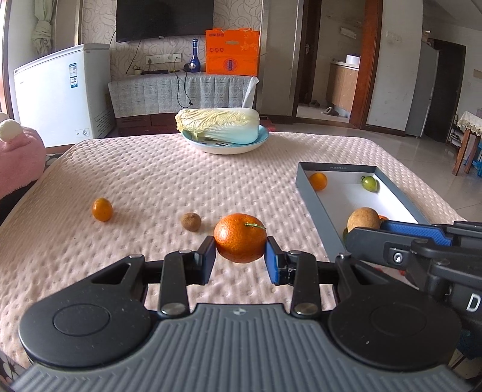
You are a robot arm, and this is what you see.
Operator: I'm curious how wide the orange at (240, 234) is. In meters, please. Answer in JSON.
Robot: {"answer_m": 0.035}
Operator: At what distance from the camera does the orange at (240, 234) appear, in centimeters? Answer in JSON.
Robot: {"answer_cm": 14.2}
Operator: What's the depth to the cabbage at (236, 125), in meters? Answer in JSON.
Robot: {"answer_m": 0.473}
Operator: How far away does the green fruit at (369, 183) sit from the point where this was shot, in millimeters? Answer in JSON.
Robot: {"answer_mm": 373}
